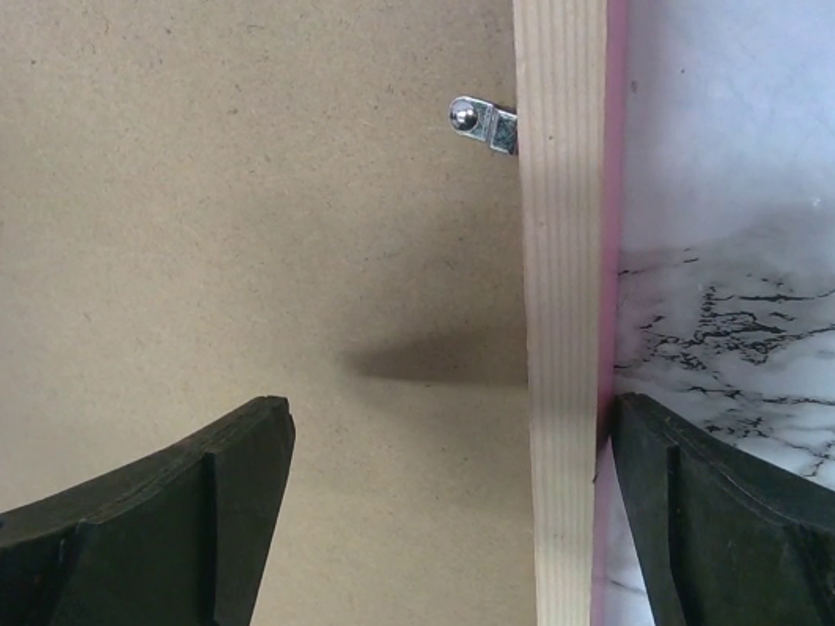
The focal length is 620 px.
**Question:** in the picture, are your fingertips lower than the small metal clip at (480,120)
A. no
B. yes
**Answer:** B.

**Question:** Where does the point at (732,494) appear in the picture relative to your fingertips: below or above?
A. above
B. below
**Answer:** B.

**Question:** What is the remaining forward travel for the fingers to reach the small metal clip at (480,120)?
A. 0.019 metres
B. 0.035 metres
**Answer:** B.

